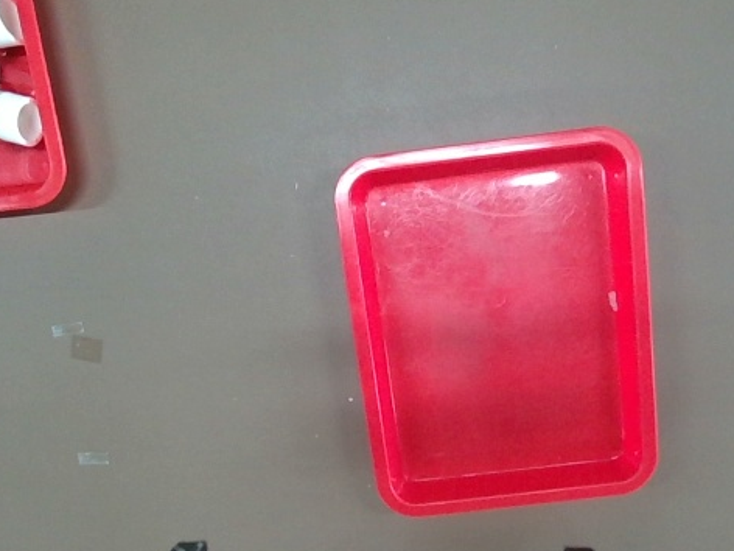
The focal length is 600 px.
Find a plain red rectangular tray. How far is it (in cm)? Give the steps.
Pixel: (498, 260)
Endpoints: (483, 143), (528, 503)
Apparent size = √((528 - 483)² + (503 - 143)²) = 363 px
Real size ≈ 32.7 cm
Distance from the camera = focal length × real size / apparent size = 600 × 32.7 / 363 = 54.0 cm
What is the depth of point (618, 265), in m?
0.545
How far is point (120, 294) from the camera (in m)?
0.566
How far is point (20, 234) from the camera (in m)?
0.556
